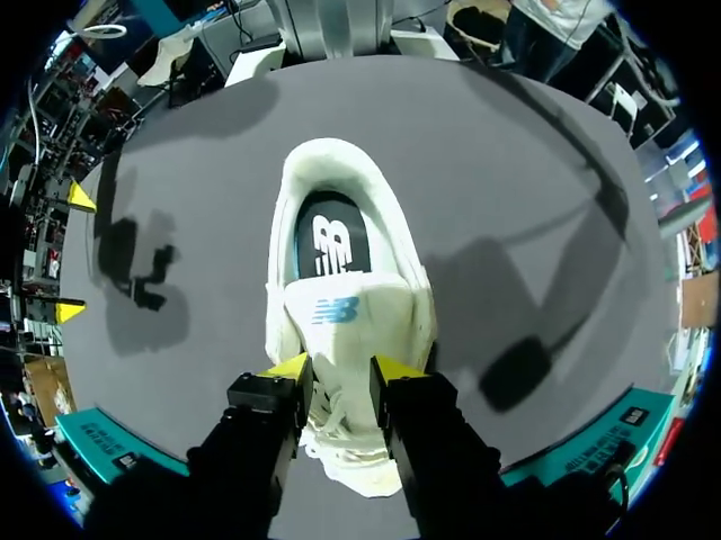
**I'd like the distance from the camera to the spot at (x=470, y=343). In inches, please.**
8.0

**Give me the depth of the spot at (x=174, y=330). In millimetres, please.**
227

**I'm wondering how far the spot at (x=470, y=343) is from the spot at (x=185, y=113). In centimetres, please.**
55.4

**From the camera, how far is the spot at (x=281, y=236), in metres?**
0.146

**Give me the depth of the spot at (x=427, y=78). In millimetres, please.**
252

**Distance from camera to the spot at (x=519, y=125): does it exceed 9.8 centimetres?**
yes

